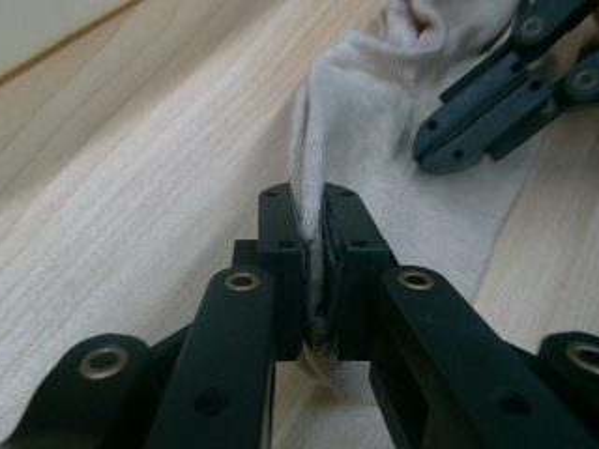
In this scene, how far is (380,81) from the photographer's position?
0.14 meters

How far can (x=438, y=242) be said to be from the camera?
125mm

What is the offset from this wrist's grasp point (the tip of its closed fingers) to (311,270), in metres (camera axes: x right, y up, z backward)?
(-0.001, -0.009, 0.016)

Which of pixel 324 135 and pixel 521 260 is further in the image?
pixel 521 260

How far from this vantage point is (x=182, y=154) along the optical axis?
0.14m

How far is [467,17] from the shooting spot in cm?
13.6

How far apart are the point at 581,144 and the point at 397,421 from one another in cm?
15.7

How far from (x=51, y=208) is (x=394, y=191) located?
0.11 meters

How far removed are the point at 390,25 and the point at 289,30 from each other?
4.6cm

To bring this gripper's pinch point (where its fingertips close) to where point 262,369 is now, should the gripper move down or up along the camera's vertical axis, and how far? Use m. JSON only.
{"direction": "down", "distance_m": 0.018}

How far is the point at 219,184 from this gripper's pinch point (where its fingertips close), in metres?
0.04

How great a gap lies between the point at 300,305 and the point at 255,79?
0.10 metres

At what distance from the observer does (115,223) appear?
0.406 ft

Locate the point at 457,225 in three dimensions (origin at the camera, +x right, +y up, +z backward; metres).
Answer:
(0.048, 0.000, -0.128)

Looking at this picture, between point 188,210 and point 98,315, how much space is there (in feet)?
0.14

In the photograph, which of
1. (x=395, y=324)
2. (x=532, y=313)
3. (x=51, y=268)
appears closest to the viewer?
(x=395, y=324)

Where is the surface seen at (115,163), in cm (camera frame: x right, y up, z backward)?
(-6.2, 2.0, -13.3)

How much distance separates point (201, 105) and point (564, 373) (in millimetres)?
134

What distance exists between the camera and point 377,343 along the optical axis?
0.08 meters

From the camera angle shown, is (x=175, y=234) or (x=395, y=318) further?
(x=175, y=234)

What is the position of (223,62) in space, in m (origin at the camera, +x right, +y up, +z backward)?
(-0.030, 0.065, -0.160)

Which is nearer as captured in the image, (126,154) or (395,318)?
(395,318)

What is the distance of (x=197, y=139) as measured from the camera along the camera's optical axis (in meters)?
0.14

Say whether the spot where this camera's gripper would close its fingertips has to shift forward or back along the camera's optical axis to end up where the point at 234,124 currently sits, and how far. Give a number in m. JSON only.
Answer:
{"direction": "forward", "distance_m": 0.036}

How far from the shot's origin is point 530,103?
121mm

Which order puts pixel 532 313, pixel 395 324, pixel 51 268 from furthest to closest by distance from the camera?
1. pixel 532 313
2. pixel 51 268
3. pixel 395 324

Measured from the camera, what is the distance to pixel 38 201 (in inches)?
4.83
